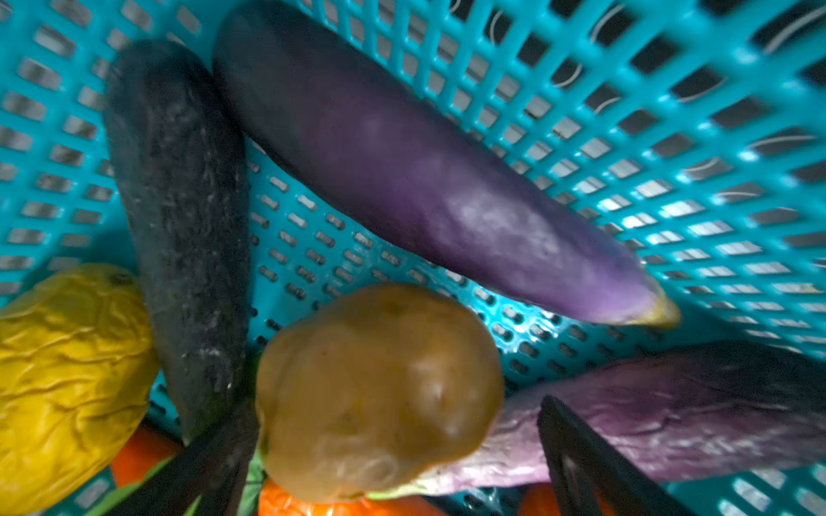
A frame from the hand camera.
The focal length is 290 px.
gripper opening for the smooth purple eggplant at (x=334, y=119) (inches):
1.7
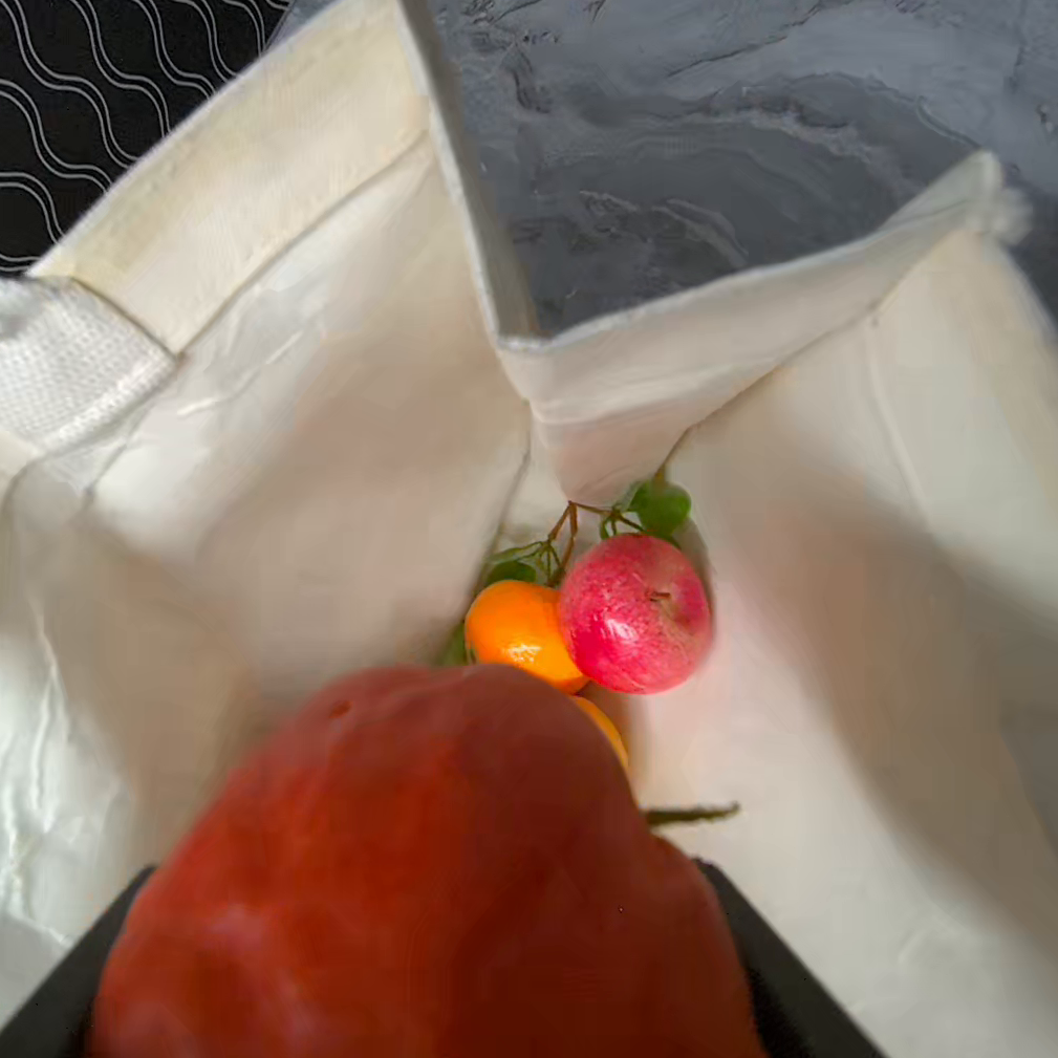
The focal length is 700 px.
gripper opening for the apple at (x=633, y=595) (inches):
2.5
